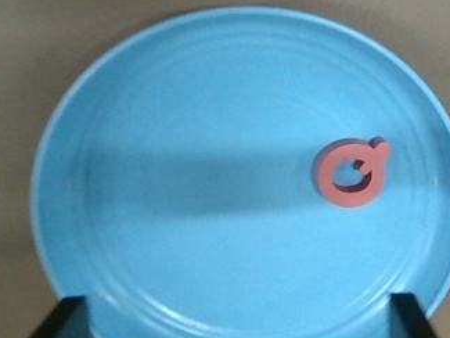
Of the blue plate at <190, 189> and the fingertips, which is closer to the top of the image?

The blue plate at <190, 189>.

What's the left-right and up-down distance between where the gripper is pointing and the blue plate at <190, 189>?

1.1 inches to the left, 0.4 inches up.

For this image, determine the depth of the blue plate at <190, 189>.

10.1 inches.

